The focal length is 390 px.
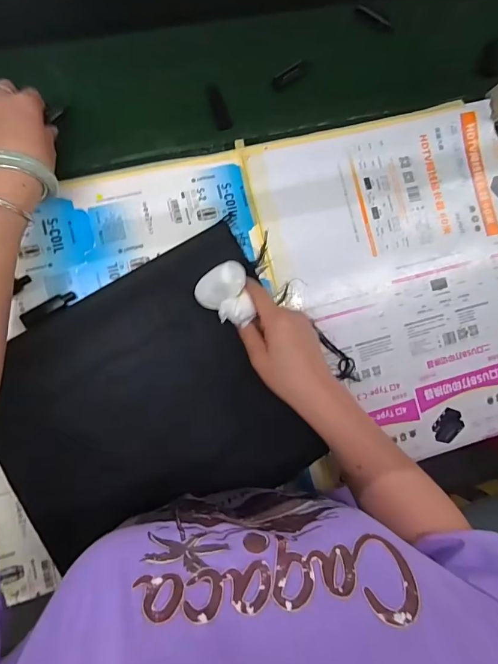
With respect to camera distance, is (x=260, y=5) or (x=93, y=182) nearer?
(x=93, y=182)

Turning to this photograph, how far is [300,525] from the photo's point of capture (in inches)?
11.86

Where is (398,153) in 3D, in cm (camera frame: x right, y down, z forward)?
(18.0, -21.8, 46.1)

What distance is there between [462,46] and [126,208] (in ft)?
1.584

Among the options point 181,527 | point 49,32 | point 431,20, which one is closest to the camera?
point 181,527

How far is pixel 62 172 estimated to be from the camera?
15.31 inches

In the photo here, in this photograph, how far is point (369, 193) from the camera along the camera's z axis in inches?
18.03

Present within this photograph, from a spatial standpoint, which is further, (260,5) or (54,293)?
(260,5)

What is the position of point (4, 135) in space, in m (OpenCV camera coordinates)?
(-0.219, -0.176, 0.318)

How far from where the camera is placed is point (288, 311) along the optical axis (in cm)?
37.2

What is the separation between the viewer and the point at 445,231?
0.477 meters

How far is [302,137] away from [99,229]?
256mm

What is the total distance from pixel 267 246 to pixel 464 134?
11.43 inches

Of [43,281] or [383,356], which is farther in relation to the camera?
[383,356]

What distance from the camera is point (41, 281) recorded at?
1.278ft

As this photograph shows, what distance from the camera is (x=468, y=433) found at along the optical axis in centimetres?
48.9

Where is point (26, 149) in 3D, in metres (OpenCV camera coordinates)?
(-0.203, -0.167, 0.327)

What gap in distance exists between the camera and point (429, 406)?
47.7 centimetres

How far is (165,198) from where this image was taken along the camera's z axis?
412 mm

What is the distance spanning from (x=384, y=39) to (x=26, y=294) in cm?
54.1

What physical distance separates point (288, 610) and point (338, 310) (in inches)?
11.62

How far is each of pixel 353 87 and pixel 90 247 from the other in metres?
0.377

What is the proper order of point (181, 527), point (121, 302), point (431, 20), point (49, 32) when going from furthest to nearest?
1. point (431, 20)
2. point (49, 32)
3. point (121, 302)
4. point (181, 527)
